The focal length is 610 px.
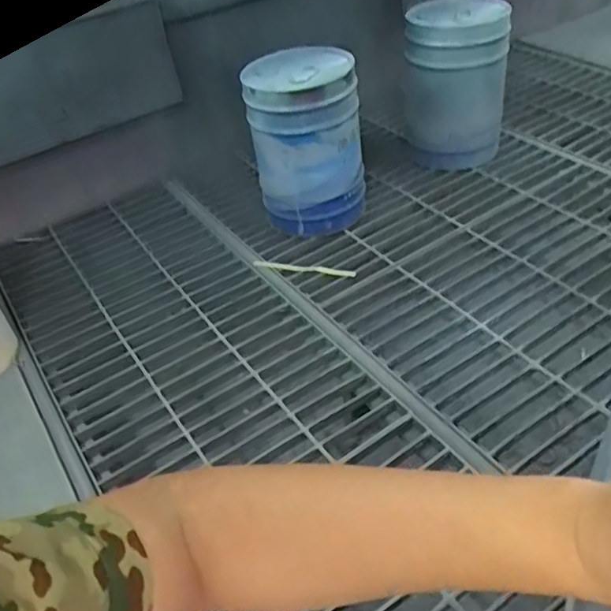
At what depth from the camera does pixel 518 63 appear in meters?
2.136

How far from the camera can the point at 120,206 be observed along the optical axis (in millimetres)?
1794

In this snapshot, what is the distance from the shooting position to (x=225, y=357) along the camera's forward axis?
49.25 inches

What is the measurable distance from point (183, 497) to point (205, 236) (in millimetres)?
1313

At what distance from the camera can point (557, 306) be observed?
127.2 cm

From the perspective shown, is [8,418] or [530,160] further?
[530,160]

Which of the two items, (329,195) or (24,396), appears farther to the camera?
(329,195)

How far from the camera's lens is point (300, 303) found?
1362 mm

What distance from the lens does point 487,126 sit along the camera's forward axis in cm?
163.3

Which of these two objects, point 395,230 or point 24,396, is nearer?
point 24,396

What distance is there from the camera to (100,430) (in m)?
1.129

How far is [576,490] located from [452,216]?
1295 millimetres

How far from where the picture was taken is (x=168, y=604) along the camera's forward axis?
314 mm

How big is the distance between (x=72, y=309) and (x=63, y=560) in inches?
47.39

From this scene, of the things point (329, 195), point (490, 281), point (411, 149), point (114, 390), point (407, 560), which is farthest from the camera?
point (411, 149)

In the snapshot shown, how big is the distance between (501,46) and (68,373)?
49.17 inches

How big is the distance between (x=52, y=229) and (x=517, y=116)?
4.485 ft

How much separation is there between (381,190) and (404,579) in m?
1.367

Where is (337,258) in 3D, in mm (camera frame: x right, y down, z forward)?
(74, -109, 1428)

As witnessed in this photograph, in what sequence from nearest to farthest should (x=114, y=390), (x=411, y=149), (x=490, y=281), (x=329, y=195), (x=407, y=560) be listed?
1. (x=407, y=560)
2. (x=114, y=390)
3. (x=490, y=281)
4. (x=329, y=195)
5. (x=411, y=149)

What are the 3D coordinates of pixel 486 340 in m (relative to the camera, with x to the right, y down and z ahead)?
(0.359, 0.071, 1.206)

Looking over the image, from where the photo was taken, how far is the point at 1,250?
166.3 centimetres

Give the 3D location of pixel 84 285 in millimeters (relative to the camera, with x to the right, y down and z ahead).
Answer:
(-552, -49, 1522)
